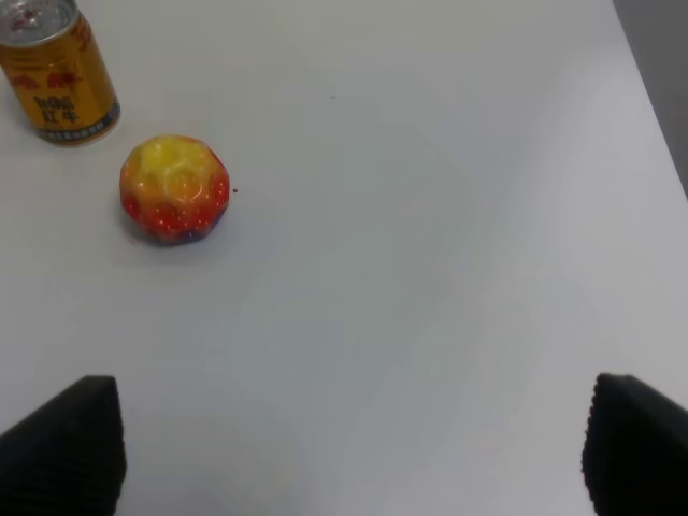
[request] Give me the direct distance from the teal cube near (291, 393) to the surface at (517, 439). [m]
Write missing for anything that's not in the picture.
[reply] missing
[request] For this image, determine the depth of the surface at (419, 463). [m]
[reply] around 0.305 m
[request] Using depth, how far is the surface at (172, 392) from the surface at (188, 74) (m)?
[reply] around 0.253 m
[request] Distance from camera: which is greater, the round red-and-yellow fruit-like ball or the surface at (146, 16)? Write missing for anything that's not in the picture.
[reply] the surface at (146, 16)
